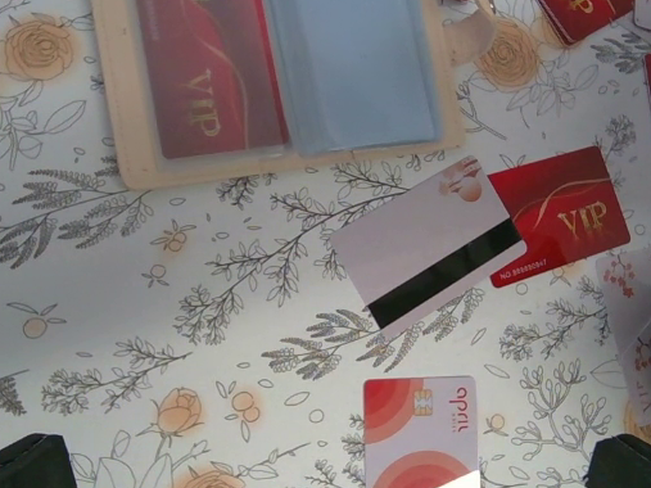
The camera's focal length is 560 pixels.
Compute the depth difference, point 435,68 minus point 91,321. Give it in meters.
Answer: About 0.049 m
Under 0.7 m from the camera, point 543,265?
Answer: Yep
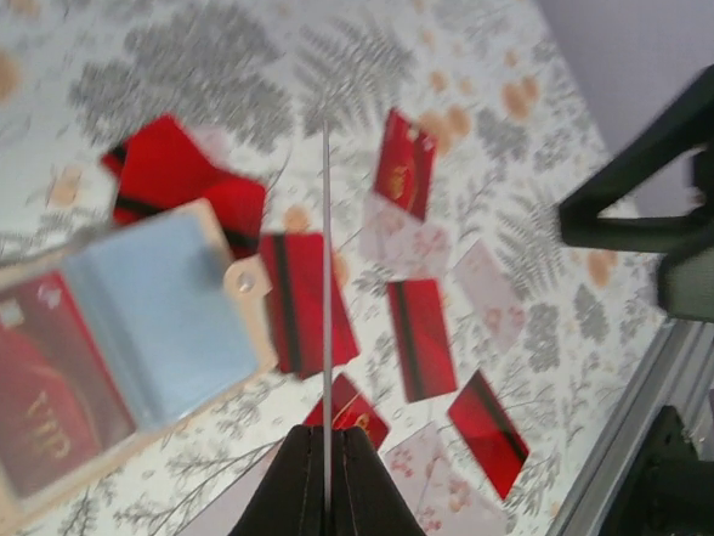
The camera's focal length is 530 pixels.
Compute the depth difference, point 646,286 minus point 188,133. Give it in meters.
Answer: About 0.338 m
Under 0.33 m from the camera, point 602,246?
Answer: Yep
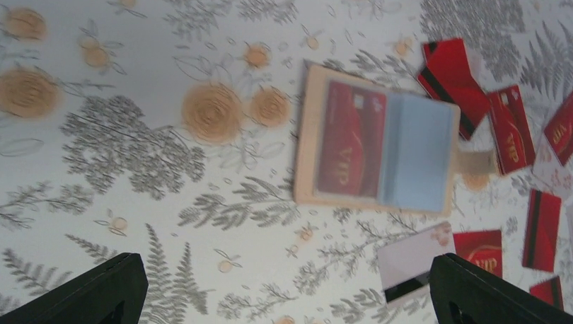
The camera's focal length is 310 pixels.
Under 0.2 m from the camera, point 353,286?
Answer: Nope
